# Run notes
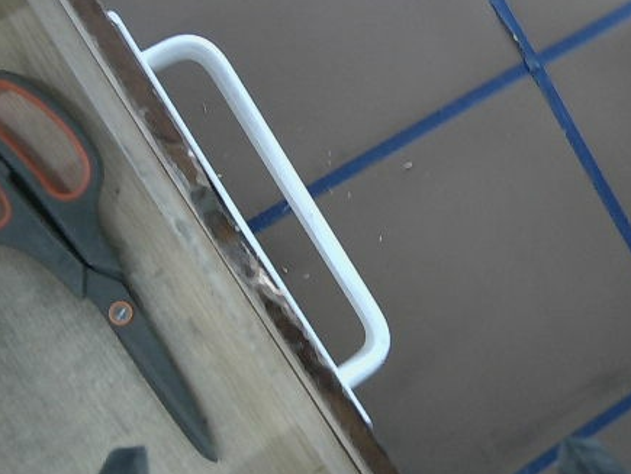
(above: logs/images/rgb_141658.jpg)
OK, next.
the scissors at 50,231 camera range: 286 millimeters.
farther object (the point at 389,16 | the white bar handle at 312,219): The point at 389,16.
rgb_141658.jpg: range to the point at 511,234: 465 millimeters.
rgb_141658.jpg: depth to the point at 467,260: 460 millimeters.
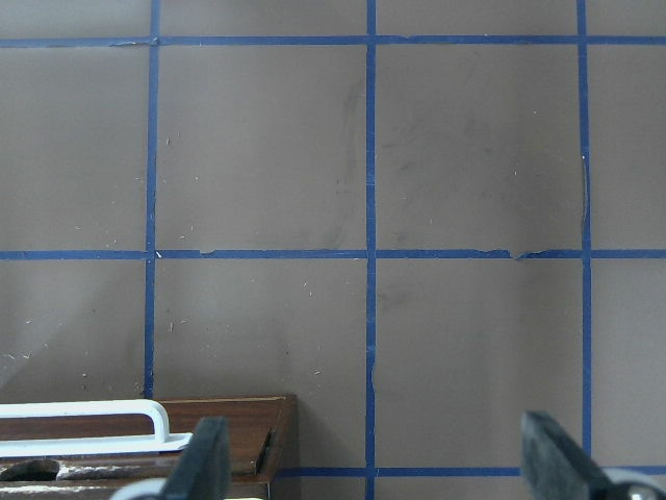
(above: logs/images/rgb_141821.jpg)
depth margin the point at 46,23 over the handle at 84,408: 140 millimeters.
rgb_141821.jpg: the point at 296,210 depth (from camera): 537 millimeters.
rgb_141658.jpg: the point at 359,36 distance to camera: 442 millimeters.
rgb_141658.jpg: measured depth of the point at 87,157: 294 millimeters.
